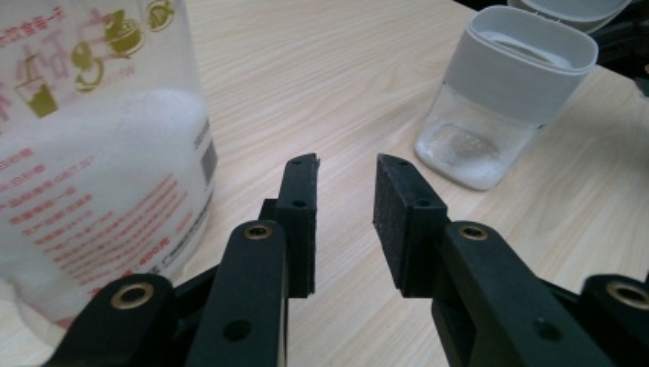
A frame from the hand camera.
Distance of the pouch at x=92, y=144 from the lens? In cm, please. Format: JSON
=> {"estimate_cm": 10.2}
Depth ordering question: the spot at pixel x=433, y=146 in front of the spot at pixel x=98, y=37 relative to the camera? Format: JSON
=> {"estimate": false}
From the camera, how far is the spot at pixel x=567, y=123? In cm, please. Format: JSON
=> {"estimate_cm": 33.4}
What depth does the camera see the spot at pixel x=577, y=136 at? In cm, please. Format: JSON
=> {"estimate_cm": 32.0}
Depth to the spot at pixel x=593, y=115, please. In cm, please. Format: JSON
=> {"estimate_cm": 35.0}
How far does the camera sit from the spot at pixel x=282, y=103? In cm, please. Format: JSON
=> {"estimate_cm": 29.6}
